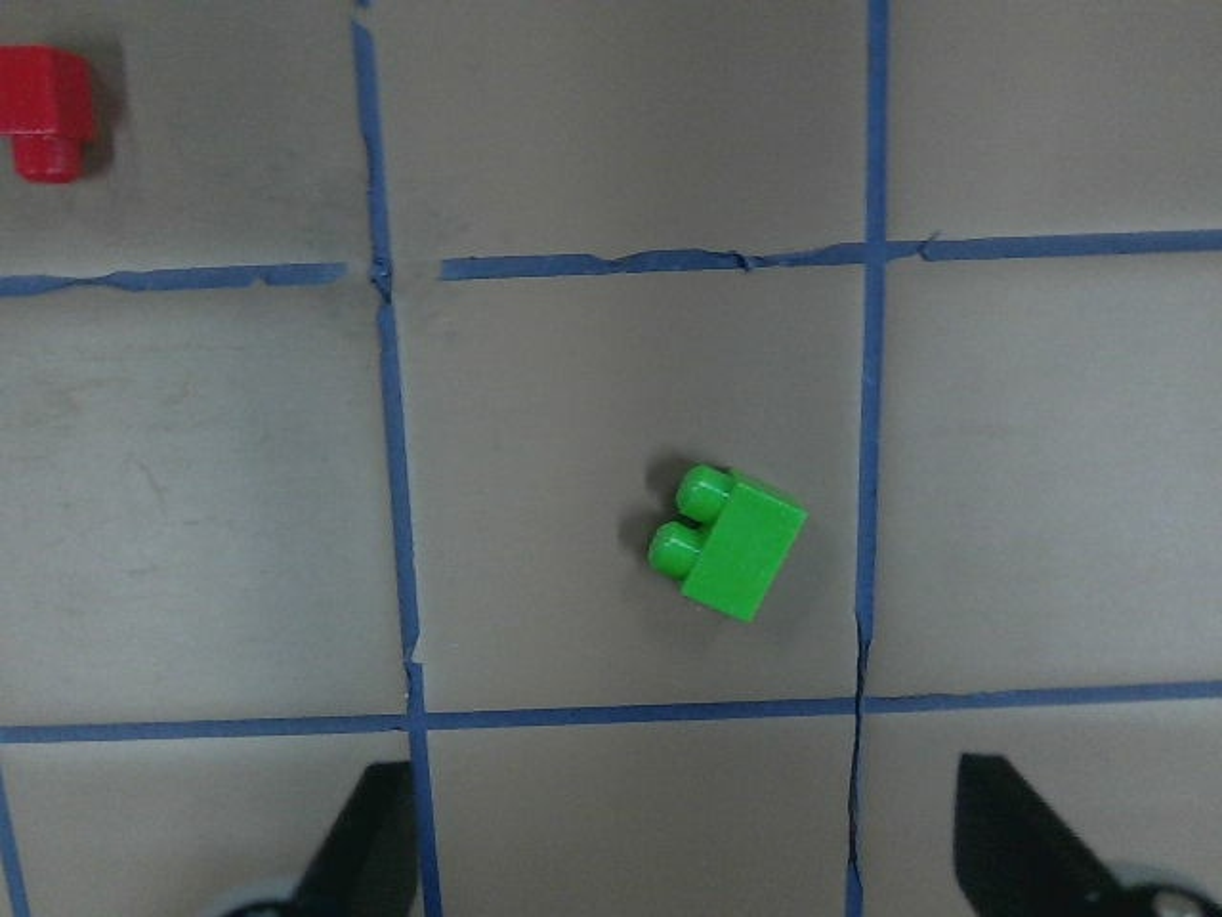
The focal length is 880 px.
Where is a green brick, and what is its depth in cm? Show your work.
Pixel: (728, 553)
Endpoints: (693, 599), (754, 480)
Apparent size = sqrt((754 - 693)**2 + (599 - 480)**2) = 134 px
Actual size ~ 6.6 cm
Depth = focal length * actual size / apparent size = 880 * 6.6 / 134 = 43.3 cm
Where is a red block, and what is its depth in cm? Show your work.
Pixel: (44, 81)
Endpoints: (47, 48), (47, 182)
Apparent size = 182 - 48 = 134 px
Actual size ~ 5.7 cm
Depth = focal length * actual size / apparent size = 880 * 5.7 / 134 = 37.4 cm
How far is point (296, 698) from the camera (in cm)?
47.9
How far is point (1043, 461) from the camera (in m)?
0.45
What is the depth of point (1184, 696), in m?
0.47
